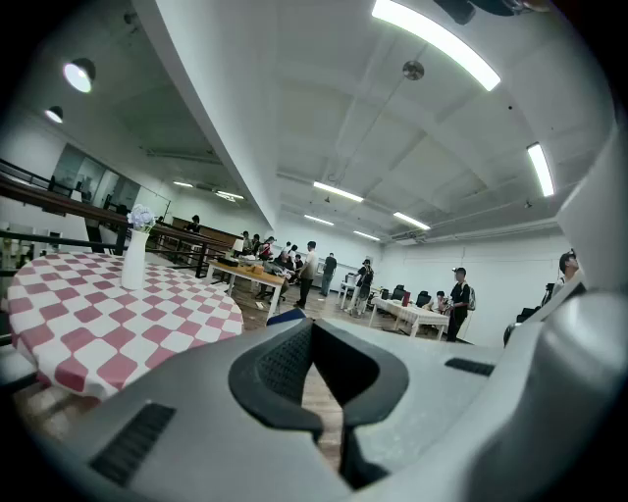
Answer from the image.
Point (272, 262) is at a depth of 2.51 meters.
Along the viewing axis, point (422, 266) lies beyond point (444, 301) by 1.61 meters.
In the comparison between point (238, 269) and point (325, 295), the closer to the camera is point (238, 269).
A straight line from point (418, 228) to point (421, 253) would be 0.97 meters long.
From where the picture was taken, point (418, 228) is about 4.79 meters away.
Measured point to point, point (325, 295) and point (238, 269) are 4.16 meters apart.
